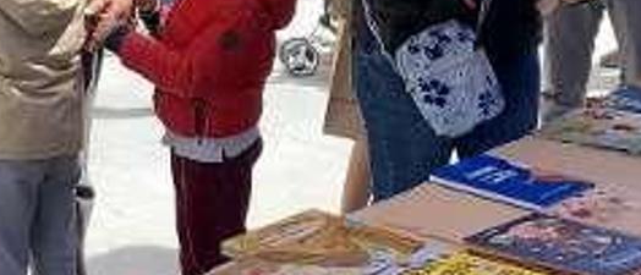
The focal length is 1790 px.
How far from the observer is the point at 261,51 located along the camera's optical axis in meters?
3.88

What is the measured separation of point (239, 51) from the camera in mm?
3818

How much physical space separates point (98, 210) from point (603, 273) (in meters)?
2.88

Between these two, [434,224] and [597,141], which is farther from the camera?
[597,141]

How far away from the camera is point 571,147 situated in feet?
11.8

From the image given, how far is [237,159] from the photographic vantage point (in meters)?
4.00

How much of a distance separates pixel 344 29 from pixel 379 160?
96cm

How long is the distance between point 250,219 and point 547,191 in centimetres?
236

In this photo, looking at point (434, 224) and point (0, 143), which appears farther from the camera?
point (0, 143)

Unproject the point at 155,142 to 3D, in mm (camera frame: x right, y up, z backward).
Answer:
(-564, -17, -6167)

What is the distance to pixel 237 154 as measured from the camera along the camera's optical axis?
3992 mm

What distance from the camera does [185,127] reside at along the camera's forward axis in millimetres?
3940

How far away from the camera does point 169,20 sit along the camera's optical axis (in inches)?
153

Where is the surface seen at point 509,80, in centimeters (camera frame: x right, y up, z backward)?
(41, 12, -386)

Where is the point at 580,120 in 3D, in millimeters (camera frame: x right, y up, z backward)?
(551, 36, -3798)

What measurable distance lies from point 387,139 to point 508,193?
1.98 ft

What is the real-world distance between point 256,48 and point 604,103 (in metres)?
0.79

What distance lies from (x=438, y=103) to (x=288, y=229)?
0.73m

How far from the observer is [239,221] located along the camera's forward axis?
4097mm

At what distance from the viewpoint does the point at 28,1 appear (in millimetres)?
3537
